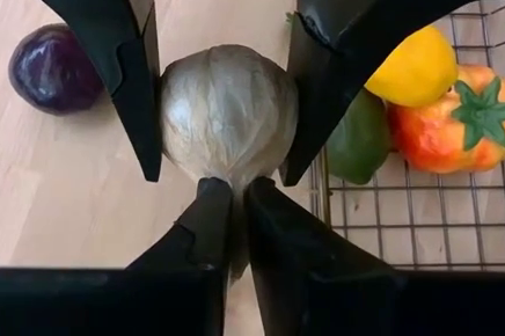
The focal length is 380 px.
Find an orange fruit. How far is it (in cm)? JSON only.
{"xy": [461, 118], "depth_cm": 22.8}
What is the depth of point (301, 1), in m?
0.119
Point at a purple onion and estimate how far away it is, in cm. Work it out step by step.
Location: (52, 66)
Endpoints: (28, 36), (75, 111)
Apparent span = √((75 - 28)² + (111 - 36)²) = 89 px
True span ≈ 5.9 cm
Distance = focal length · true span / apparent span = 380 · 5.9 / 89 = 25.2 cm
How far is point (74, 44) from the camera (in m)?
0.248
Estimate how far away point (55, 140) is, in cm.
28.5
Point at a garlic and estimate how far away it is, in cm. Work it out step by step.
Location: (227, 112)
Endpoints: (173, 162), (282, 162)
Apparent span = 282 - 173 = 109 px
True span ≈ 3.2 cm
Distance = focal length · true span / apparent span = 380 · 3.2 / 109 = 11.2 cm
